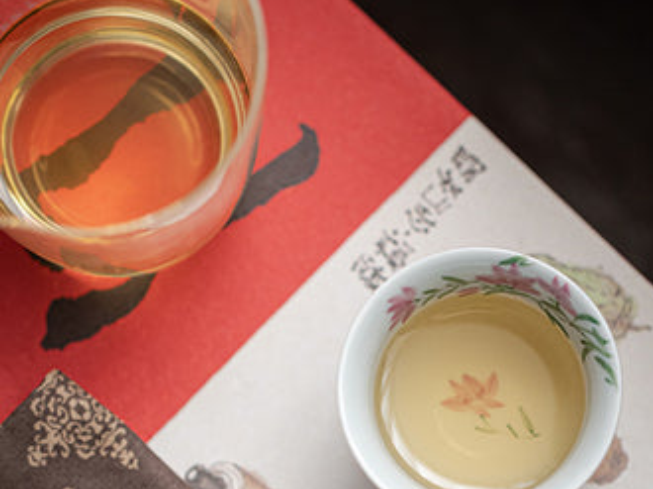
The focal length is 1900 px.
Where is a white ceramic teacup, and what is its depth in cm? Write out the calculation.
Position in the image: (473, 282)
Endpoints: (353, 454), (598, 309)
Span in pixels = √((598 − 353)² + (454 − 309)²) = 285 px
Physical span ≈ 6.7 cm
Distance from the camera = focal length × physical span / span in pixels = 1900 × 6.7 / 285 = 44.7 cm
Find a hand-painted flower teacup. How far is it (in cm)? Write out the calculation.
Position in the image: (479, 389)
Endpoints: (351, 448), (608, 327)
Span in pixels = √((608 − 351)² + (448 − 327)²) = 284 px
Physical span ≈ 6.9 cm
Distance from the camera = focal length × physical span / span in pixels = 1900 × 6.9 / 284 = 46.2 cm
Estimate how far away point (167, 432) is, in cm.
46.8
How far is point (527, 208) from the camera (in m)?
0.48
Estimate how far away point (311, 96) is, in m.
0.48
